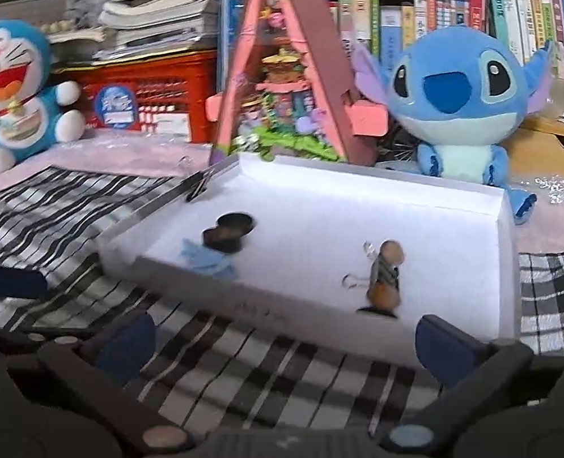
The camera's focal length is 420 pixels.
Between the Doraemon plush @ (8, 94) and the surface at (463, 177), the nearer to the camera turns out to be the surface at (463, 177).
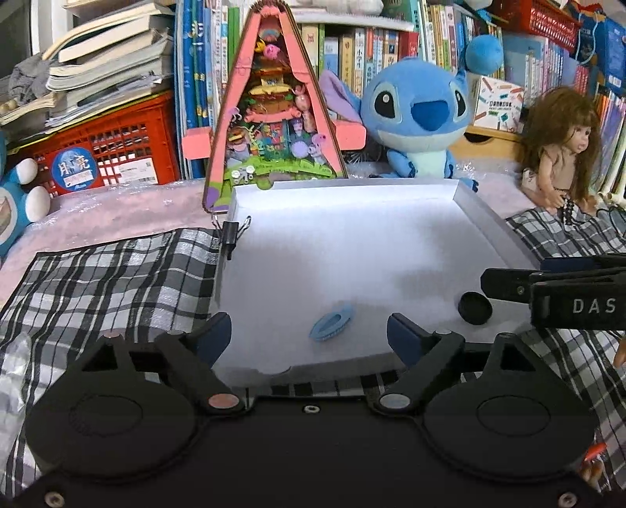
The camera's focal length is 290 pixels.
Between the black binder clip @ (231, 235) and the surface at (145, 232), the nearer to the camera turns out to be the black binder clip @ (231, 235).
